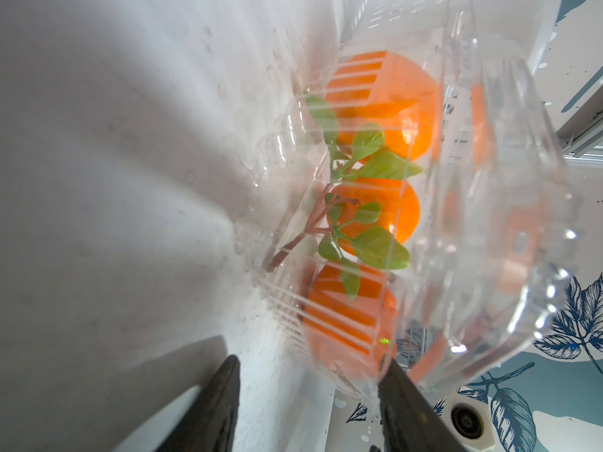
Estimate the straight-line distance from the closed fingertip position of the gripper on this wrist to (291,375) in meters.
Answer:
0.114

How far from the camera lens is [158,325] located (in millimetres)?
65

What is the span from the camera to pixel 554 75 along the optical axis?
42.9 cm

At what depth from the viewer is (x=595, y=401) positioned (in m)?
0.435

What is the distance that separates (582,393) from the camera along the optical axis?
442 mm

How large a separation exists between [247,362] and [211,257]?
0.061m

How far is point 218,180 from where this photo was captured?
78mm

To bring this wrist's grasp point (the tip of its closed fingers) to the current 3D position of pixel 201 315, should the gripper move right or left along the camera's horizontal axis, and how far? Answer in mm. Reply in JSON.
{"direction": "left", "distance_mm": 34}

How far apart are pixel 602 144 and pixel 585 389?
0.460m

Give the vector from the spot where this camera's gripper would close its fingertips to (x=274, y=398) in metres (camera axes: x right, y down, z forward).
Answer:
(-0.019, 0.054, 0.067)

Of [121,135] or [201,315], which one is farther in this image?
[201,315]

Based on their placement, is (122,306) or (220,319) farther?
(220,319)

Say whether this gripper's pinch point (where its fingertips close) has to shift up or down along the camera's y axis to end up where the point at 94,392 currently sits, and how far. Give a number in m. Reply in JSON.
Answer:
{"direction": "up", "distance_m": 0.017}

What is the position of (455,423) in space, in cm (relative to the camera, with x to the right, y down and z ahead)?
(12.2, 14.7, 20.0)

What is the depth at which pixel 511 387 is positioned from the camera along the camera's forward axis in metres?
0.478

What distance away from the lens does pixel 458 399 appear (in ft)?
0.680

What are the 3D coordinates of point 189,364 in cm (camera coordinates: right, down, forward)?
(-3.4, 4.0, 7.9)

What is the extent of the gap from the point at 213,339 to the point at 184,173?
0.182 feet

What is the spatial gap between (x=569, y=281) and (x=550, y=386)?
190 millimetres

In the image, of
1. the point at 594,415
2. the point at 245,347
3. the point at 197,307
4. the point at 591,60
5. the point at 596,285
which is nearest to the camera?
the point at 197,307

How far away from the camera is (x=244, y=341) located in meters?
0.112

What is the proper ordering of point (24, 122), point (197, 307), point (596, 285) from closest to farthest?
1. point (24, 122)
2. point (197, 307)
3. point (596, 285)

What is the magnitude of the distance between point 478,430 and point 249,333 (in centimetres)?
20.5

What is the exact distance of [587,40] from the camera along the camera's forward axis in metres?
0.369

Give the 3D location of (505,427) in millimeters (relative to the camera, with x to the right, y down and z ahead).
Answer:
(381, 351, 468)

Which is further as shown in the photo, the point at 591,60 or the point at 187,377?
the point at 591,60

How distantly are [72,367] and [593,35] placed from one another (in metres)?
0.640
